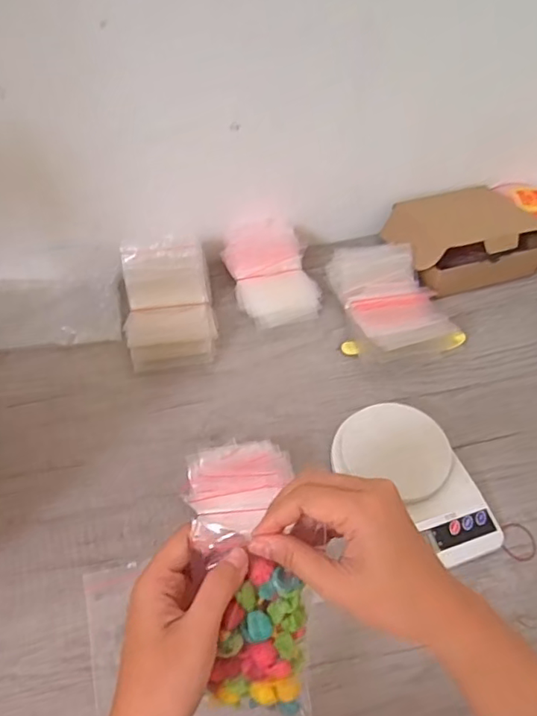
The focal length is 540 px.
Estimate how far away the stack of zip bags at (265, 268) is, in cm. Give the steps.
Opposite edges: (246, 215), (291, 322)
Real size ≈ 16.3 cm
Size in the image = √((291 - 246)² + (322 - 215)²) = 116 px
Distance from the camera = focal length × real size / size in the image = 540 × 16.3 / 116 = 75.9 cm
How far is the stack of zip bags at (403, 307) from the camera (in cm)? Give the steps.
Opposite edges: (333, 253), (463, 342)
Real size ≈ 21.1 cm
Size in the image = √((463 - 333)² + (342 - 253)²) = 158 px
Distance from the camera = focal length × real size / size in the image = 540 × 21.1 / 158 = 72.1 cm
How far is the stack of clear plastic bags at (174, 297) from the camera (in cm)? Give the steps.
Opposite edges: (168, 239), (168, 367)
Real size ≈ 16.9 cm
Size in the image = 367 - 239 = 128 px
Distance from the camera = focal length × real size / size in the image = 540 × 16.9 / 128 = 71.3 cm
